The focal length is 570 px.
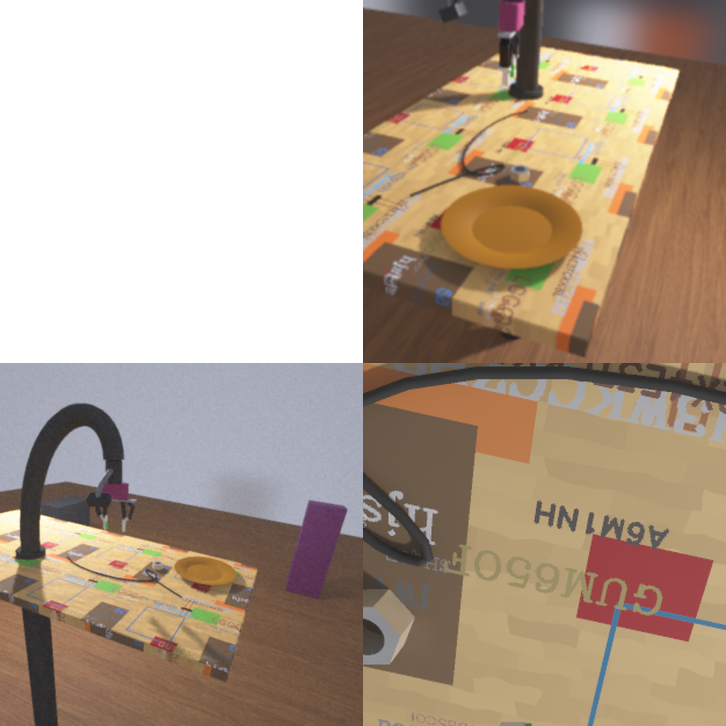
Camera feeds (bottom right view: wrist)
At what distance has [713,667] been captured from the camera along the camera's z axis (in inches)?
10.68

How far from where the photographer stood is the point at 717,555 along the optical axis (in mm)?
247

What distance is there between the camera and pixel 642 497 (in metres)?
0.242

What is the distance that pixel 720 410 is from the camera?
22.0 cm

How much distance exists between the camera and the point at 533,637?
11.18 inches

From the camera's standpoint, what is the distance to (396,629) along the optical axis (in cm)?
27.7
